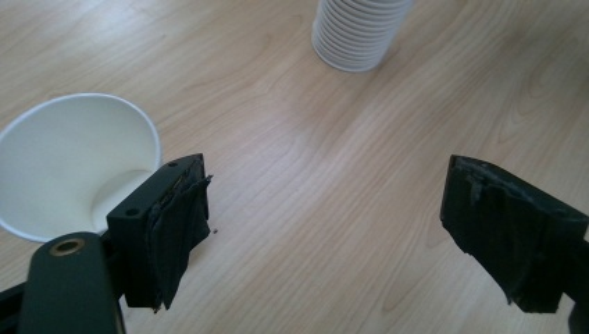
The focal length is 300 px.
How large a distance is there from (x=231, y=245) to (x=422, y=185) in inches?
6.08

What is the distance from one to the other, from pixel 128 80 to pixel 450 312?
298 millimetres

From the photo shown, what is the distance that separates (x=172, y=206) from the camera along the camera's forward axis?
69mm

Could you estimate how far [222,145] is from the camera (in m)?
0.231

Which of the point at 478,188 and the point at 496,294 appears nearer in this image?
the point at 478,188

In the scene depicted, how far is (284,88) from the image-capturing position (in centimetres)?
26.0

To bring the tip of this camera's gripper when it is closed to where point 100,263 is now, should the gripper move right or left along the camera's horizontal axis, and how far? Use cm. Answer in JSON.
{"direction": "left", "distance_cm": 4.6}

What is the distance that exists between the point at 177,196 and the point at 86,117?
0.384 feet

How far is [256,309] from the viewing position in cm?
18.8

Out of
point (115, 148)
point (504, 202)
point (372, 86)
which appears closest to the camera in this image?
point (504, 202)

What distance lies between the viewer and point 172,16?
0.278m

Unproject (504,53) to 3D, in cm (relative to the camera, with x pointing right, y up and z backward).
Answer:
(22.6, 12.0, -31.7)

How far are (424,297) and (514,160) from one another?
0.152 metres

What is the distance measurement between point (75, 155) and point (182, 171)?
12.9cm

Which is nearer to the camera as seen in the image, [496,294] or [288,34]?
[496,294]

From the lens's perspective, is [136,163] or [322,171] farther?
[322,171]

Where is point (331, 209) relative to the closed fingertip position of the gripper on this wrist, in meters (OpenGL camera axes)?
(0.018, -0.025, -0.109)

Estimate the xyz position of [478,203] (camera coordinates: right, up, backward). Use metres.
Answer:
(0.046, -0.009, -0.075)

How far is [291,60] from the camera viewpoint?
274 millimetres

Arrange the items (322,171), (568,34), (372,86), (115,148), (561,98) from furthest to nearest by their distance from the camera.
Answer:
(568,34) → (561,98) → (372,86) → (322,171) → (115,148)

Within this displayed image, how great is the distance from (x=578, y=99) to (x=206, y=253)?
384mm

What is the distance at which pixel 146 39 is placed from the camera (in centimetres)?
26.3

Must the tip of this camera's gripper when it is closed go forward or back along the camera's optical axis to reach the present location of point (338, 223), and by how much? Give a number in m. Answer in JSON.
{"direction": "forward", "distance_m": 0.105}

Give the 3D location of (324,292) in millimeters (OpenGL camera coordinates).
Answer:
(21, -83, -198)

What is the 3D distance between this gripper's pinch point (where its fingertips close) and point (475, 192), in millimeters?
51

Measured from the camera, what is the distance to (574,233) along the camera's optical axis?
0.056 meters

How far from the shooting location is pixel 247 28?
28.3cm
